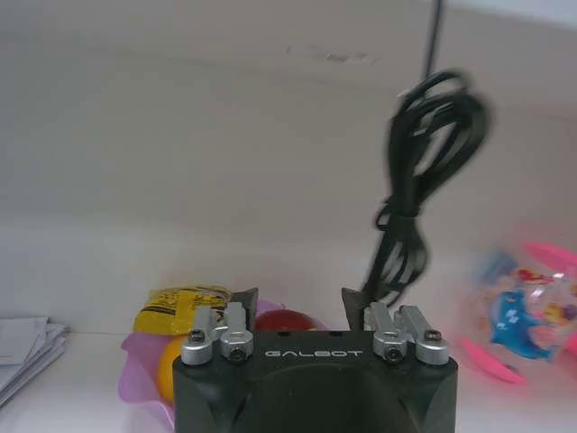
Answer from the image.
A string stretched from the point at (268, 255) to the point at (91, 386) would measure 0.224 meters.
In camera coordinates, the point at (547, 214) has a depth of 0.462 meters.
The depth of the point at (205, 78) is 0.380 meters.
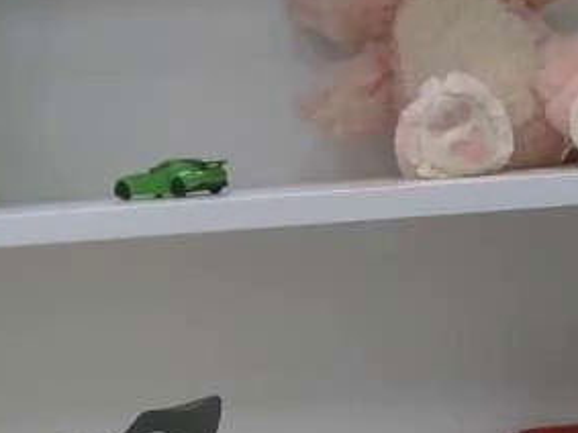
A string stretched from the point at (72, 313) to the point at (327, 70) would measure 0.314 meters.
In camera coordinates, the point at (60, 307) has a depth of 0.726 meters.
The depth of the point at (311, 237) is 0.696 meters.
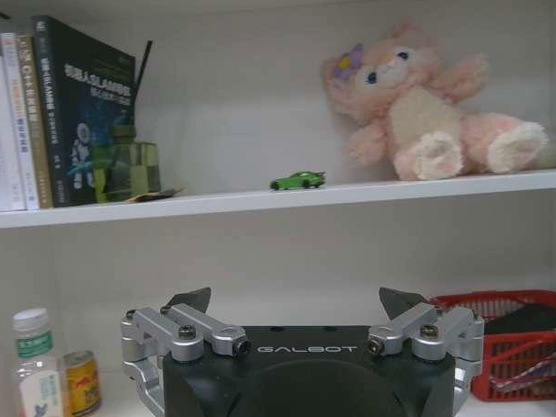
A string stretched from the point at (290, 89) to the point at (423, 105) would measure 0.235 meters.
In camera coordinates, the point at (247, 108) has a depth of 0.669 meters.
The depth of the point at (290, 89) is 0.664 meters.
